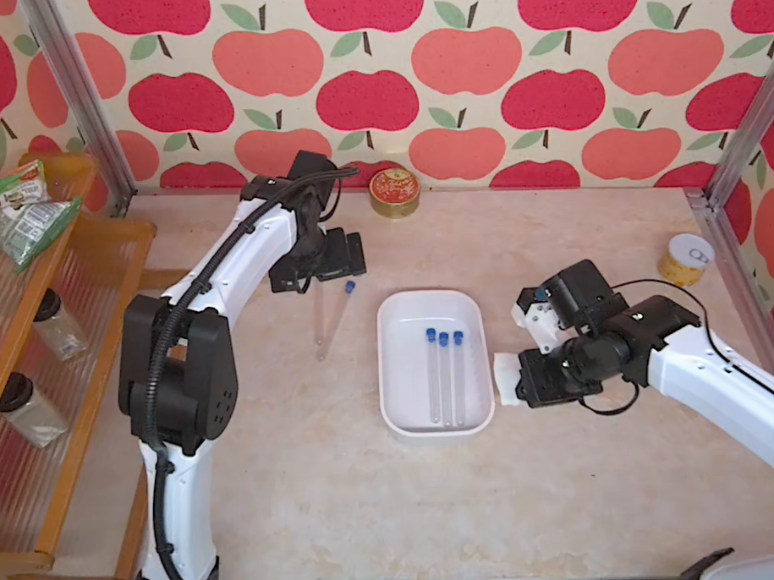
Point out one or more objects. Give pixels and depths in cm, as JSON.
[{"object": "test tube", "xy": [454, 352], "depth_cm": 99.5}, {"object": "green snack bag", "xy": [16, 214], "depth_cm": 74.1}, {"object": "yellow white can", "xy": [683, 261], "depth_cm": 105.1}]
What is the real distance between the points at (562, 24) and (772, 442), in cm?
73.7
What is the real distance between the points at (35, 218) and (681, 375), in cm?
72.9
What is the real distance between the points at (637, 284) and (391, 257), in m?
0.488
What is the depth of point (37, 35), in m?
0.968
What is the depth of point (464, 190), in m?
1.242
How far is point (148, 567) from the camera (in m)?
0.635
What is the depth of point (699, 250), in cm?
105.9
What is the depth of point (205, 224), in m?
1.179
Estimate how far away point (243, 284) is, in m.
0.608
